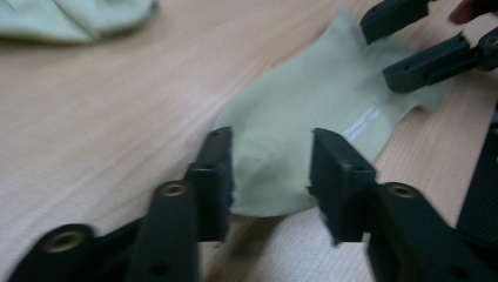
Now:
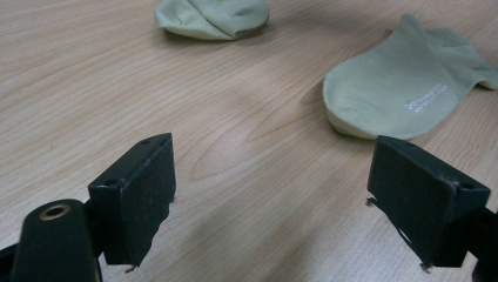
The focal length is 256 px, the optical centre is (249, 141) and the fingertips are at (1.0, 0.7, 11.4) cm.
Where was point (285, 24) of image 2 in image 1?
[184, 14]
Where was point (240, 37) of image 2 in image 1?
[106, 37]
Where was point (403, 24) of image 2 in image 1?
[337, 20]
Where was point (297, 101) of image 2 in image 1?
[181, 143]
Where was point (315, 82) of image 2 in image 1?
[213, 108]
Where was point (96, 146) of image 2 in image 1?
out of view
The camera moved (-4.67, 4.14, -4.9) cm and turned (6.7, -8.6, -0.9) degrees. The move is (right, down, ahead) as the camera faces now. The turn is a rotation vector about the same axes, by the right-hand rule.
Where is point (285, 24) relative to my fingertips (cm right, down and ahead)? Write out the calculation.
In image 1: (184, 14)
Lens distortion: small
Without the rotation = (184, 14) rotated by (-6.7, 8.6, 0.9) degrees = (227, 51)
Disparity in x = 227 − 285 = -58 px
Pixels from centre = 227 − 249 = -22 px
Depth = (focal length × move right − pixels from centre × move ahead) ÷ disparity = (256 × (-4.67) − (-22) × (-4.9)) ÷ (-58) = (-1195.52 − 107.8) ÷ (-58) = -1303.32 ÷ (-58) = 22.5 cm
Right of the camera = (x − centre x) × depth ÷ focal length = (285 − 249) × 22.5 ÷ 256 = 3.2 cm
Down from the camera = (y − centre y) × depth ÷ focal length = (24 − 141) × 22.5 ÷ 256 = -10.3 cm
From the fingertips = (right, down, depth) − fingertips = (3.2, -10.3, 22.5) − (1.0, 0.7, 11.4) = (2.2, -11.0, 11.1) cm
Between the fingers? no
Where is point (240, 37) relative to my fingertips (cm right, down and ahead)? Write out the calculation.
In image 1: (106, 37)
Lens distortion: small
Without the rotation = (106, 37) rotated by (-6.7, 8.6, 0.9) degrees = (158, 74)
Disparity in x = 158 − 240 = -82 px
Pixels from centre = 158 − 249 = -91 px
Depth = (focal length × move right − pixels from centre × move ahead) ÷ disparity = (256 × (-4.67) − (-91) × (-4.9)) ÷ (-82) = (-1195.52 − 445.9) ÷ (-82) = -1641.42 ÷ (-82) = 20.0 cm
Right of the camera = (x − centre x) × depth ÷ focal length = (240 − 249) × 20.0 ÷ 256 = -0.7 cm
Down from the camera = (y − centre y) × depth ÷ focal length = (37 − 141) × 20.0 ÷ 256 = -8.1 cm
From the fingertips = (right, down, depth) − fingertips = (-0.7, -8.1, 20.0) − (1.0, 0.7, 11.4) = (-1.7, -8.8, 8.6) cm
Between the fingers? no
